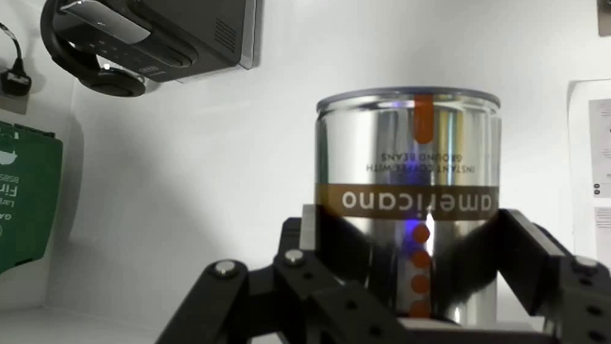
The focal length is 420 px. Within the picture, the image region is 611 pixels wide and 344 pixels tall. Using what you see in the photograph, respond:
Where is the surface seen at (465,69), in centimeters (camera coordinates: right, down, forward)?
(21.5, -13.6, 56.0)

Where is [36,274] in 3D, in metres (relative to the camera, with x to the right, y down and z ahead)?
(-0.595, 0.228, 0.926)

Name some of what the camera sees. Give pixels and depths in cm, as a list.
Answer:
- silver coffee tin [409,139]: 13.9 cm

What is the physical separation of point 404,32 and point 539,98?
8.31 inches

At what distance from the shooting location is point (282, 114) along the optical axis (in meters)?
0.702

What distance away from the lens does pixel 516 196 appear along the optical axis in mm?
499

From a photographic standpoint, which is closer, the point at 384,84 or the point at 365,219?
the point at 365,219

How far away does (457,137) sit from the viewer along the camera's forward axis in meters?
0.140

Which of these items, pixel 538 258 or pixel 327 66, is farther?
pixel 327 66

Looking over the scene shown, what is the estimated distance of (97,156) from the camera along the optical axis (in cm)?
94.2

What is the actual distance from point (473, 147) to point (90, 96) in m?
1.036

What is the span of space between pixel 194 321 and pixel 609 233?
49.8 cm

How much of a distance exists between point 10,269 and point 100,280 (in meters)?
0.204

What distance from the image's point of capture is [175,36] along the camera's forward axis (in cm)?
56.2

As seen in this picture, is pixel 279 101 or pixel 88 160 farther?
pixel 88 160

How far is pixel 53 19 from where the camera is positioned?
1.921 feet

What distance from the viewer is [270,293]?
12.0 cm

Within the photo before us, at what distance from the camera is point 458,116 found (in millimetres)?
140
